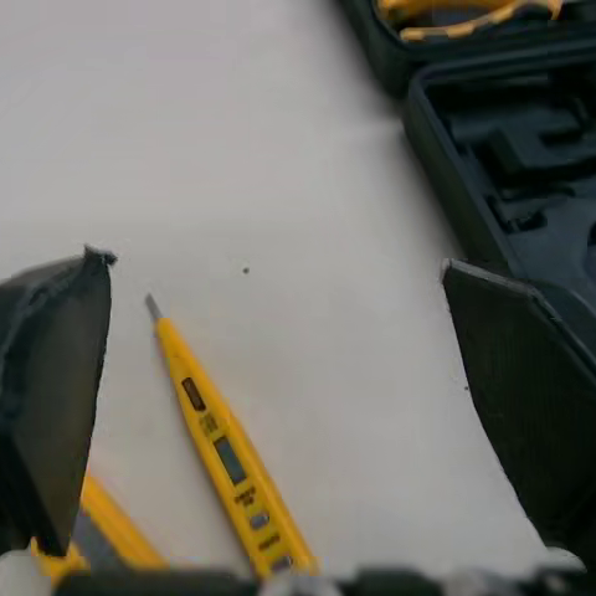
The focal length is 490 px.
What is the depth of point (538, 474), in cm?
7.0
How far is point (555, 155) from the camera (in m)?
0.234
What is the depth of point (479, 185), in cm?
23.0
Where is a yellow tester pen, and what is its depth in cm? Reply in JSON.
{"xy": [276, 546], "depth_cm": 16.1}
